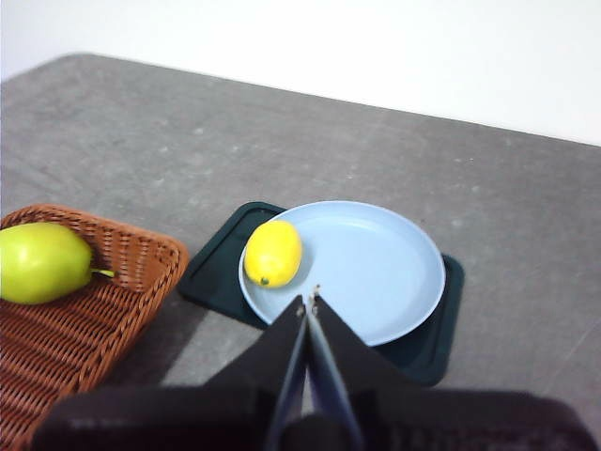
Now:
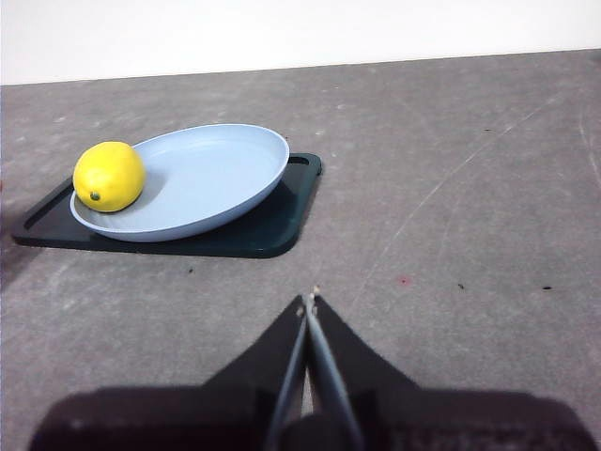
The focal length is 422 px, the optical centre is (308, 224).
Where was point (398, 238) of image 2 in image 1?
hidden
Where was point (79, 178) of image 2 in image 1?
[251, 260]
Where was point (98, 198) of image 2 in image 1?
[266, 283]
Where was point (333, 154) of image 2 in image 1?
[472, 260]
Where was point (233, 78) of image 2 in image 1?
[362, 115]
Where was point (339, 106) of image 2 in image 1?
[475, 189]
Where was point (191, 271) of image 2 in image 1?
hidden
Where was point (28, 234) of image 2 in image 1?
[194, 292]
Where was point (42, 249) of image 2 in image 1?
[206, 311]
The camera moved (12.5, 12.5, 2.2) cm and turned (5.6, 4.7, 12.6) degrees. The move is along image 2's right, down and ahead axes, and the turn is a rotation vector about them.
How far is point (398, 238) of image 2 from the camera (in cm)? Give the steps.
Match in image 1: hidden, so can't triangulate
Depth ≈ 33.0 cm
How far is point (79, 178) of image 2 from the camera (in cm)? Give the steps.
Match in image 1: (251, 260)
Lens distortion: small
Without the rotation = (251, 260) rotated by (-5.6, -4.7, -12.6) degrees = (229, 318)
Parallax in x = 229 - 79 = 150 px
Pixels from centre = 229 - 308 = -79 px
Depth = (focal length * move right - pixels from centre * move ahead) / parallax = (422 * 12.5 - (-79) * 2.2) / 150 = (5275 - (-173.8)) / 150 = 5448.8 / 150 = 36.3 cm
